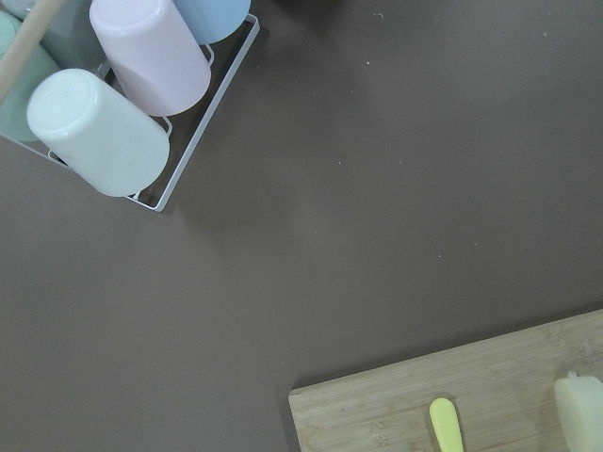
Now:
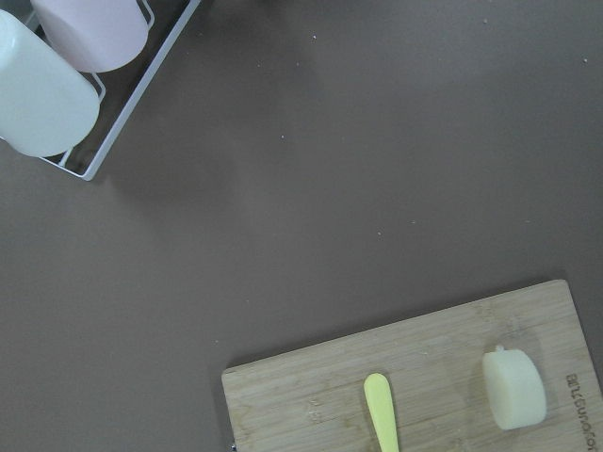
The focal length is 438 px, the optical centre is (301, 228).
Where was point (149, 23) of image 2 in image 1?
[209, 60]
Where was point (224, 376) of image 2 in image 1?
[291, 397]
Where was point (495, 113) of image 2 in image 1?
[559, 126]
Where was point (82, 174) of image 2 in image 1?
[154, 206]
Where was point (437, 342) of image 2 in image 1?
[505, 366]
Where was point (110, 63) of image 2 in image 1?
[178, 106]
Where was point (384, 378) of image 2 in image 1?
[450, 402]
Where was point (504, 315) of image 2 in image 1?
[576, 339]
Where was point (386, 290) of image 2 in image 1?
[449, 312]
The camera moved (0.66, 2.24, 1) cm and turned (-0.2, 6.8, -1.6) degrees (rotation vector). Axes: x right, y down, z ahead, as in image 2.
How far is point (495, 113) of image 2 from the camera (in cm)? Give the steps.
In image 1: (559, 126)
Lens distortion: small
With the camera's turn undone = (559, 126) rotated by (0.2, -6.8, 1.6) degrees = (496, 137)
Parallax in y = 137 - 113 = 24 px
Pixels from centre = 137 - 228 = -91 px
Depth = (focal length * move down - pixels from centre * move ahead) / parallax = (438 * 2.24 - (-91) * 1) / 24 = (981.12 - (-91)) / 24 = 1072.12 / 24 = 44.7 cm
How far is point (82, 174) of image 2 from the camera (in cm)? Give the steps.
In image 1: (154, 206)
Lens distortion: small
With the camera's turn undone = (154, 206) rotated by (0.2, -6.8, 1.6) degrees = (94, 198)
Parallax in y = 198 - 174 = 24 px
Pixels from centre = 198 - 228 = -30 px
Depth = (focal length * move down - pixels from centre * move ahead) / parallax = (438 * 2.24 - (-30) * 1) / 24 = (981.12 - (-30)) / 24 = 1011.12 / 24 = 42.1 cm
